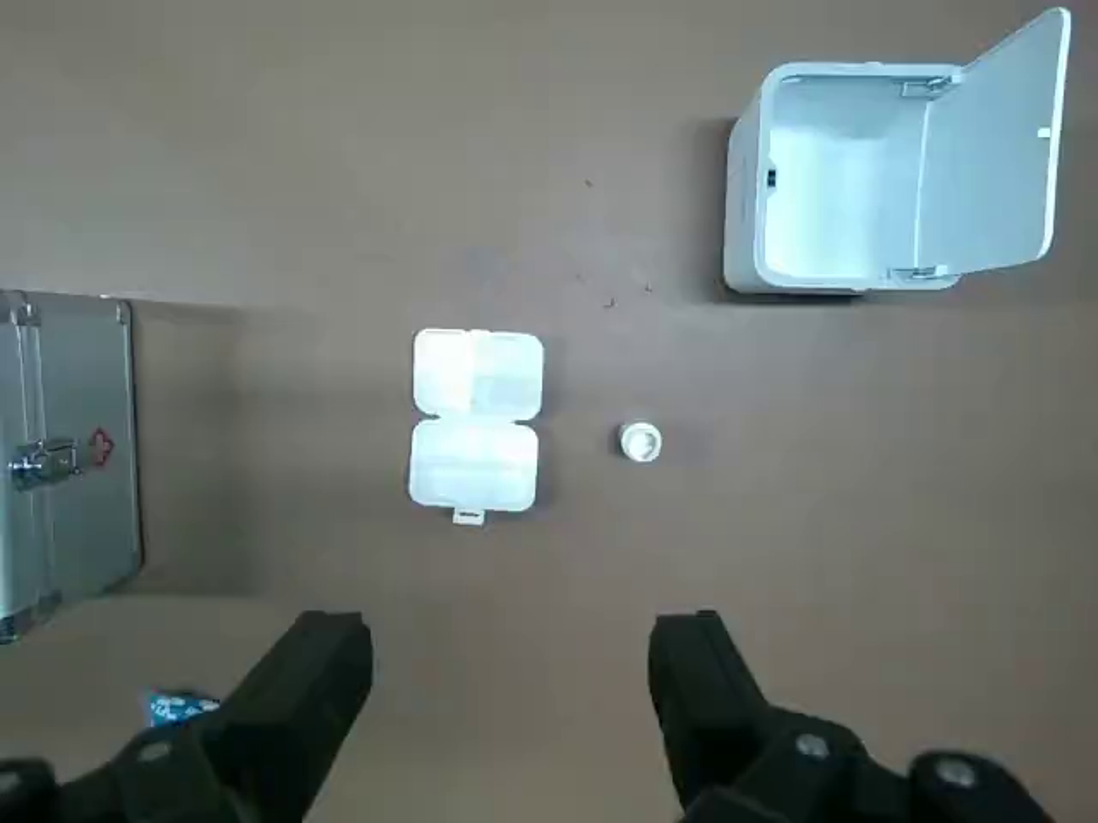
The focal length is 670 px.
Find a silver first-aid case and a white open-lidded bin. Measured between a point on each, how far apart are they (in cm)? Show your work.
Silver first-aid case: at (71, 515), depth ≈ 51.1 cm
White open-lidded bin: at (882, 175), depth ≈ 54.7 cm
Difference in the image plane ≈ 70.5 cm
Depth difference = 54.7 - 51.1 = 3.6 cm
Straight-line distance = sqrt(difference in the image plane^2 + depth difference^2) = sqrt(70.5^2 + 3.6^2) = 70.6 cm
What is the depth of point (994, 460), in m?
0.588
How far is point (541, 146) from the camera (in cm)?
56.0
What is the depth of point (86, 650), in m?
0.624
